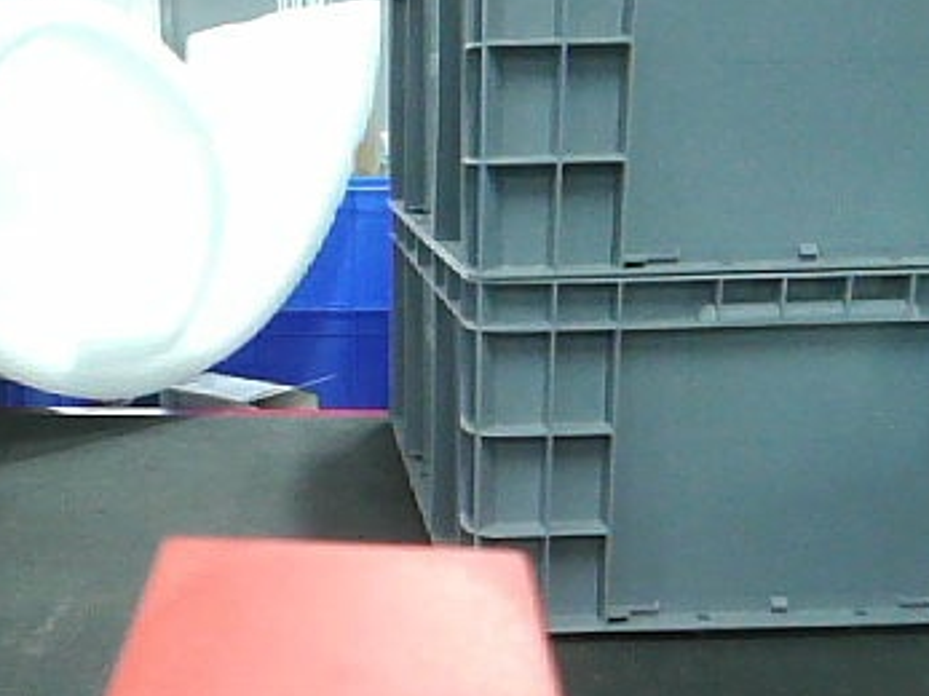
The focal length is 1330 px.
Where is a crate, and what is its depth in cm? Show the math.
Location: (801, 445)
Endpoints: (746, 625), (767, 275)
Size in the image = √((767 − 746)² + (625 − 275)²) = 351 px
Physical size ≈ 22.3 cm
Depth = focal length × physical size ÷ size in the image = 1330 × 22.3 ÷ 351 = 84.5 cm
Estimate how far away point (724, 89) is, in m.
0.78
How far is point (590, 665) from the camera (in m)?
0.82
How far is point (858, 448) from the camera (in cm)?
82.9
